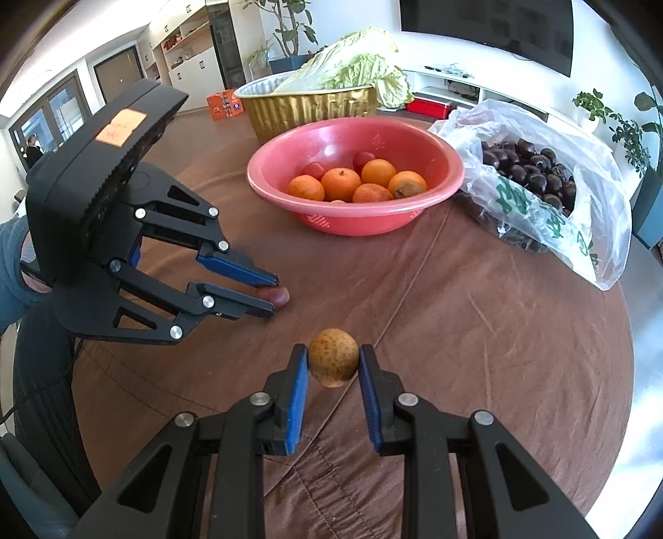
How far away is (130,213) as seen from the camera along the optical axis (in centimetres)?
11.1

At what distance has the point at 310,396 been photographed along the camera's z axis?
0.143 meters

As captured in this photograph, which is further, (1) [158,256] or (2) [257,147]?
(2) [257,147]

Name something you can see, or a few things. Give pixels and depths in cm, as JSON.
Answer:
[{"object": "cabbage", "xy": [356, 69], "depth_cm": 22.2}, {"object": "round tan speckled fruit", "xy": [333, 363], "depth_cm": 10.6}, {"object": "gold foil tray", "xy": [308, 107], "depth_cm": 26.3}]

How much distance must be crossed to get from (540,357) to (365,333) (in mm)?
137

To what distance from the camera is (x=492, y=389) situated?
0.131 meters

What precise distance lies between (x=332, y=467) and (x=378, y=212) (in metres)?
0.152

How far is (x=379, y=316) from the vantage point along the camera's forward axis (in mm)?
171

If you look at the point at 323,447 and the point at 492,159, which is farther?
the point at 492,159

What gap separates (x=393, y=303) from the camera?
0.176m

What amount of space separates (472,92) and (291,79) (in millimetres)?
1986

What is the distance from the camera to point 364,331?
0.166 meters

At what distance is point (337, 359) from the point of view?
107 millimetres

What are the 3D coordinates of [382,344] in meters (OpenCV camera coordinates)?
(0.033, 0.037, 0.159)

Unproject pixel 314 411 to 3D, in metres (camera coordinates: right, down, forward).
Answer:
(-0.011, 0.073, 0.138)

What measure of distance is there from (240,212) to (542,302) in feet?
1.008

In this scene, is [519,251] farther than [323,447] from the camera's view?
Yes

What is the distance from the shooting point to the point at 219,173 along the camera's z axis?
32.5 cm
